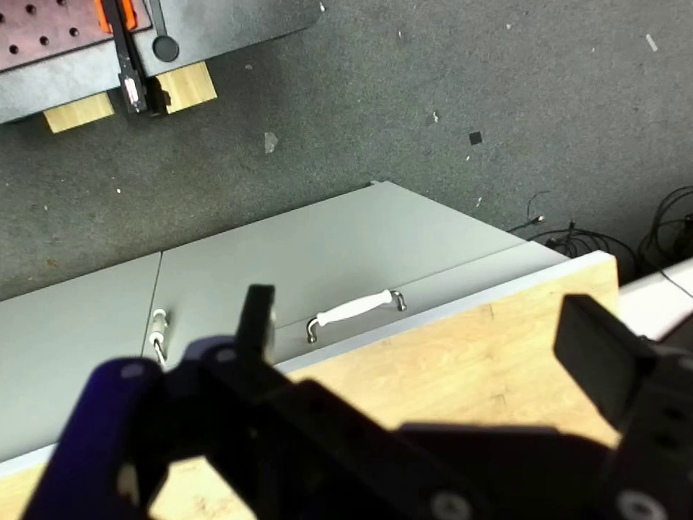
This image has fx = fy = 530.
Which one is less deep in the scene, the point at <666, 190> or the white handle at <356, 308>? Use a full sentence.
From the camera's viewpoint, the closer of the point at <666, 190> and the white handle at <356, 308> is the white handle at <356, 308>.
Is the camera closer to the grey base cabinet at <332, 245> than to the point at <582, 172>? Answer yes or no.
yes
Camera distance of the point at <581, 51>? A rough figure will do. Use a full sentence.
The range from the camera to the point at <581, 51> is 1.6 metres.
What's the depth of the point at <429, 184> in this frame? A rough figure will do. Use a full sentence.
From the viewpoint of this photo, the point at <429, 184> is 1.6 metres away.
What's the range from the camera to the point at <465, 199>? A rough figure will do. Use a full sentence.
The image puts the point at <465, 199> at a depth of 1.6 metres.
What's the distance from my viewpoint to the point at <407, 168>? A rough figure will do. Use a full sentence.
The point at <407, 168> sits 1.5 metres from the camera.
